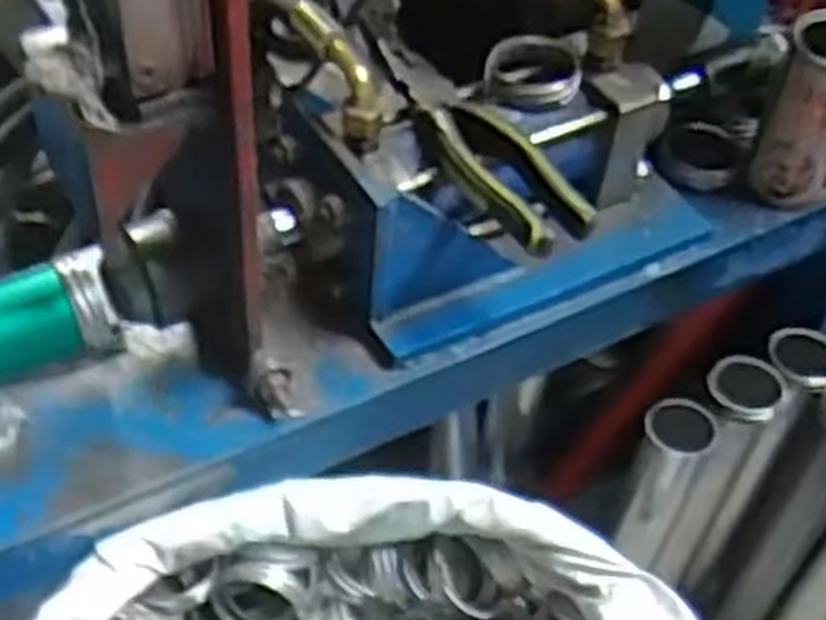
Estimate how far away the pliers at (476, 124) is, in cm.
64.9
